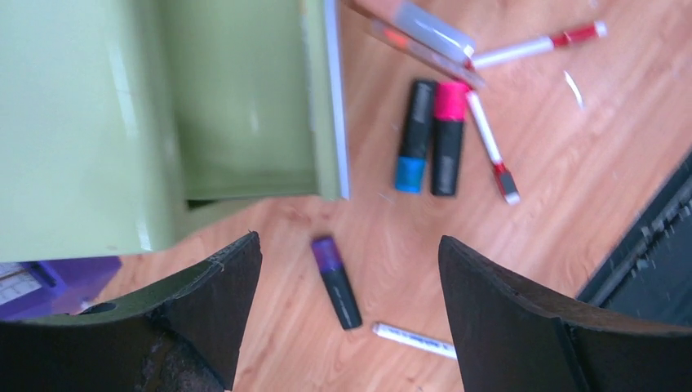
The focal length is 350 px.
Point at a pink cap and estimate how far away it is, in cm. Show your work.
Position in the image: (450, 97)
Edge pixels: (447, 120), (455, 81)
Apparent span = sqrt((455 - 447)**2 + (120 - 81)**2) = 40 px
Physical span ~ 3.5 cm
Distance = focal length * physical span / apparent span = 350 * 3.5 / 40 = 30.6 cm
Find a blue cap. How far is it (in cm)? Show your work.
Position in the image: (411, 165)
Edge pixels: (406, 192), (412, 157)
Apparent span = sqrt((412 - 406)**2 + (192 - 157)**2) = 36 px
Physical span ~ 3.3 cm
Distance = focal length * physical span / apparent span = 350 * 3.3 / 36 = 32.1 cm
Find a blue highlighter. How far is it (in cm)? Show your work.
Position in the image: (421, 104)
Edge pixels: (406, 192), (427, 80)
Apparent span = sqrt((427 - 406)**2 + (192 - 80)**2) = 114 px
Physical span ~ 10.5 cm
Distance = focal length * physical span / apparent span = 350 * 10.5 / 114 = 32.2 cm
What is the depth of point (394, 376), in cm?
39.9
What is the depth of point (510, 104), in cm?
32.3
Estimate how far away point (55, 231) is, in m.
0.205
